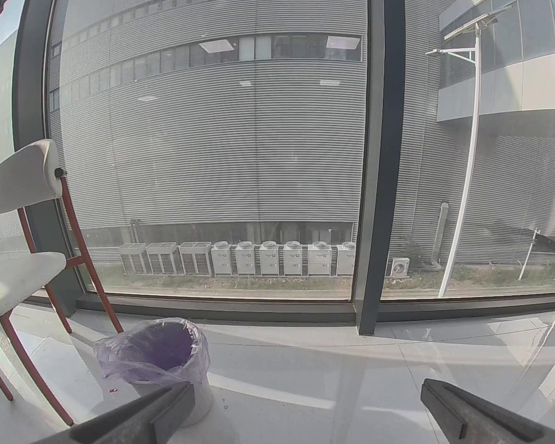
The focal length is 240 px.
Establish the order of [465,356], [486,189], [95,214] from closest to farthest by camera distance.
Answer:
1. [465,356]
2. [486,189]
3. [95,214]

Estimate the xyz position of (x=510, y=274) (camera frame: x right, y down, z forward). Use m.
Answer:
(1.130, 0.210, 0.844)

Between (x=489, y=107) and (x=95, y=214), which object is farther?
(x=95, y=214)

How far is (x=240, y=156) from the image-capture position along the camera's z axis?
882 millimetres

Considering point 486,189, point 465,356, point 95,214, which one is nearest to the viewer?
point 465,356

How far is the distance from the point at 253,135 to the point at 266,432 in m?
0.92

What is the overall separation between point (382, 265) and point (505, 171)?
690 millimetres

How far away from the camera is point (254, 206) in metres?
0.92

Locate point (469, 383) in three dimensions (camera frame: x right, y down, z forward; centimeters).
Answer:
(62.9, 51.1, 53.1)

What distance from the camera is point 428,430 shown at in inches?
16.61

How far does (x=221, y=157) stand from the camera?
2.917 ft

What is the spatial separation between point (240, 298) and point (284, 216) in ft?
1.36

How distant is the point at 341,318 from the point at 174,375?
67.6 centimetres

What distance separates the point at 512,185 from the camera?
2.478 ft

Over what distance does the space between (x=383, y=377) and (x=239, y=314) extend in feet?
2.00

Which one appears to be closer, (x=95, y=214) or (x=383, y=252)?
(x=383, y=252)

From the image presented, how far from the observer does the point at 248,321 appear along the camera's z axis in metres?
0.96

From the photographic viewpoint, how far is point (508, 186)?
2.492ft

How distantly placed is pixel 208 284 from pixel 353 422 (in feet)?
2.57

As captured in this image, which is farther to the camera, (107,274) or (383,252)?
(107,274)

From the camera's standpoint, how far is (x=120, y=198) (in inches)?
38.13

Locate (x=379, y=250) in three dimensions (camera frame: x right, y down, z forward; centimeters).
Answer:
(33.0, 8.7, 74.4)

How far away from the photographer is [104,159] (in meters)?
0.93
